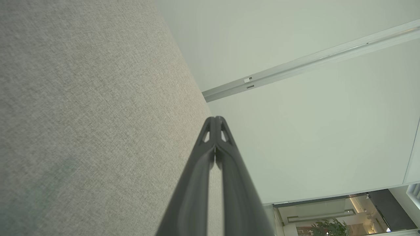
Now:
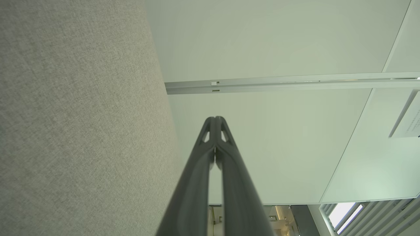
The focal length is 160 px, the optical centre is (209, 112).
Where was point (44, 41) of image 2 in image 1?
[108, 78]
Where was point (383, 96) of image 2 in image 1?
out of view
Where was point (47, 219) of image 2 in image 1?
[136, 215]
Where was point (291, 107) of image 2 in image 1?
[339, 82]
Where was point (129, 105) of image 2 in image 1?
[177, 116]
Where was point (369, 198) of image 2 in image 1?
out of view
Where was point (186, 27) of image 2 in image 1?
[207, 35]
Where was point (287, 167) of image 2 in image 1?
[352, 149]
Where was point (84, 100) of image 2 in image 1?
[144, 117]
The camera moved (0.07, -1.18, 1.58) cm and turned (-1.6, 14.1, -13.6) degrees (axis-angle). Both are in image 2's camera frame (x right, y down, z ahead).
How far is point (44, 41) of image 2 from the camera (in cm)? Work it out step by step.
Same point in image 1: (108, 78)
Lens distortion: too large to triangulate
Depth ≈ 12.5 cm
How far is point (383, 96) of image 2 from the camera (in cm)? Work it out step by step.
Same point in image 1: out of view, so can't triangulate
Depth ≈ 73.0 cm
